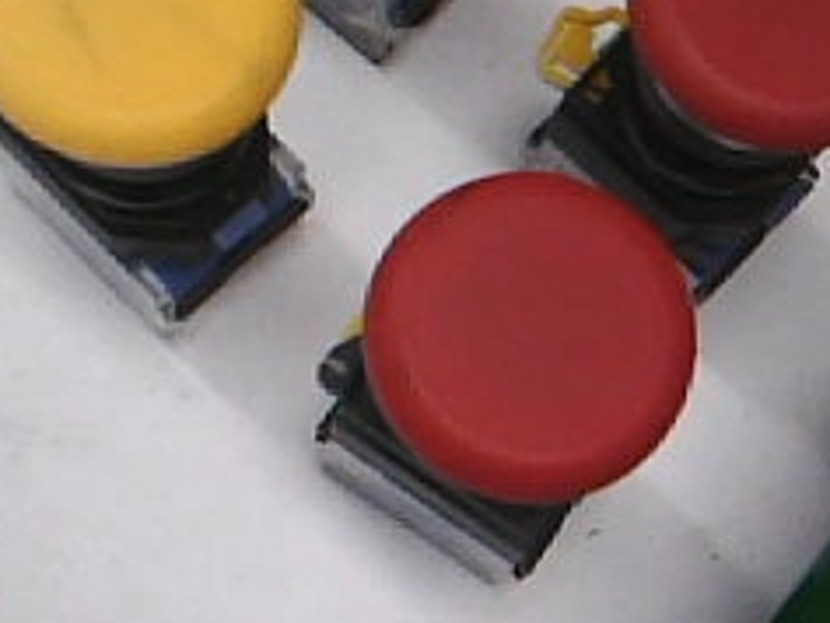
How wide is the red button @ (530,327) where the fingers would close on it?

About 37 mm across.

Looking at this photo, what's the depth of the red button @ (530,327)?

I'd estimate 192 mm.

